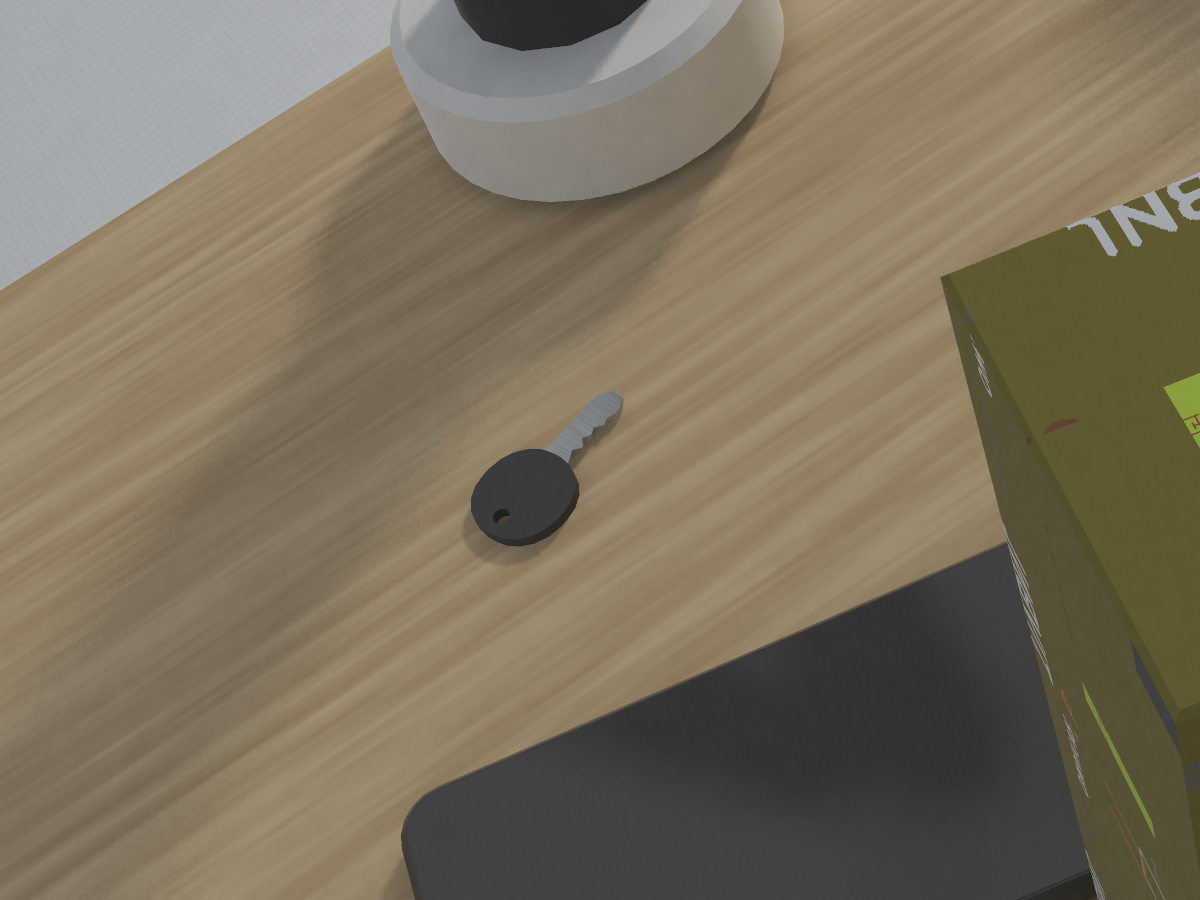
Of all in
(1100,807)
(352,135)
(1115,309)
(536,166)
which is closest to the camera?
(1115,309)

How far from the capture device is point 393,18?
515 mm

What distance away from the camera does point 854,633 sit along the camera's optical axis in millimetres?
397

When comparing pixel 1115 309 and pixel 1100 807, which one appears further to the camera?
pixel 1100 807

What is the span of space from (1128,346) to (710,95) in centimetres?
28.5

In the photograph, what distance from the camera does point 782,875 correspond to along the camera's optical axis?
37.1cm

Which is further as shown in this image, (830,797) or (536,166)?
(536,166)

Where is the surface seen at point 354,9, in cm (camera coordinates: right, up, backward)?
(-24.1, 43.2, -202.8)

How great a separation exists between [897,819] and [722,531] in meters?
0.083

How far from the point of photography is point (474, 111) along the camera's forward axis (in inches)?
19.07

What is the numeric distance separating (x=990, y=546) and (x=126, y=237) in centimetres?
25.5

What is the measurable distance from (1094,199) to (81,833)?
0.257m

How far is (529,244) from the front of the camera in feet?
1.638

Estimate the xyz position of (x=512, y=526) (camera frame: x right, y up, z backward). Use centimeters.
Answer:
(-1.9, -1.6, -44.5)

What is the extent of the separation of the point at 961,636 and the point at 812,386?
0.258 ft

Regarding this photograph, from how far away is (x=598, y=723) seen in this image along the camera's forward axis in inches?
15.82

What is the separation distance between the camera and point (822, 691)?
15.41 inches

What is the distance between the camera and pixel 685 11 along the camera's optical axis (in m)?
0.479

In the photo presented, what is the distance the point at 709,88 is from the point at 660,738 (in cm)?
16.6

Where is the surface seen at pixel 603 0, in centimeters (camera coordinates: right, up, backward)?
(0.1, 10.4, -47.7)

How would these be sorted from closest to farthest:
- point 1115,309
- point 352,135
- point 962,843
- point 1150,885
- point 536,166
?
point 1115,309 < point 1150,885 < point 962,843 < point 536,166 < point 352,135

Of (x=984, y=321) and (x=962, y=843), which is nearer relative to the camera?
(x=984, y=321)

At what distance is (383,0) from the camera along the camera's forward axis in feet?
6.638
